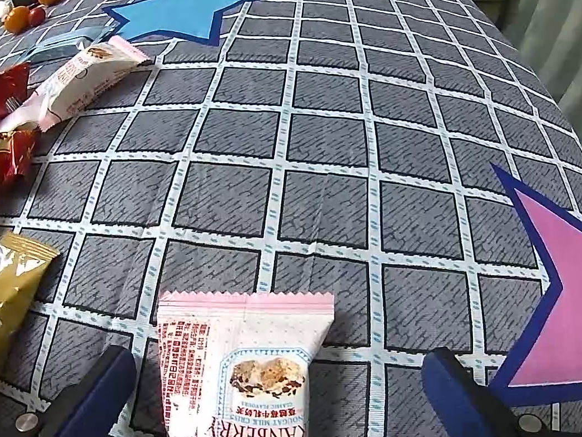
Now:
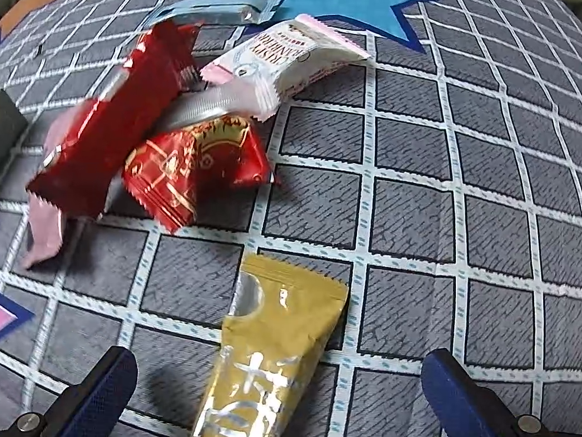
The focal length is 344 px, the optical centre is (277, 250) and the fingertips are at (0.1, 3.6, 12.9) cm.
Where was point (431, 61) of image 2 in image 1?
[217, 51]
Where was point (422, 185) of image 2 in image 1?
[149, 160]
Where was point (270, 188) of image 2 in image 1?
[39, 182]
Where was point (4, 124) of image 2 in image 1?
out of view
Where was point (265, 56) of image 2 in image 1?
[62, 79]
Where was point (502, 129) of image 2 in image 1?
[274, 97]
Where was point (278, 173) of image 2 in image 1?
[47, 170]
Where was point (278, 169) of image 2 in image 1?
[48, 167]
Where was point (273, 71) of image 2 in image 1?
[58, 90]
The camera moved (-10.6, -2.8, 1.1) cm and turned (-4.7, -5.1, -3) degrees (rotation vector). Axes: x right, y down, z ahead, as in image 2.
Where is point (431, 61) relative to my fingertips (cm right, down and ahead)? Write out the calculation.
Match in image 1: (217, 51)
Lens distortion: too large to triangulate
Depth ≈ 17.0 cm
Right of the camera ≈ 9.3 cm
Down from the camera ≈ -11.4 cm
Offset = (right, down, depth) - fingertips = (9.3, -11.4, 17.0) - (0.1, 3.6, 12.9) = (9.2, -15.0, 4.1) cm
Would closing now pinch that exact spot? no
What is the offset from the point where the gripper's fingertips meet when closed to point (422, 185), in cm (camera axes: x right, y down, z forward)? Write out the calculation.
Match in image 1: (149, 160)
Lens distortion: too large to triangulate
Depth ≈ 13.7 cm
Right of the camera ≈ 6.2 cm
Down from the camera ≈ -2.8 cm
Offset = (right, down, depth) - fingertips = (6.2, -2.8, 13.7) - (0.1, 3.6, 12.9) = (6.1, -6.4, 0.8) cm
Would closing now pinch that exact spot? no
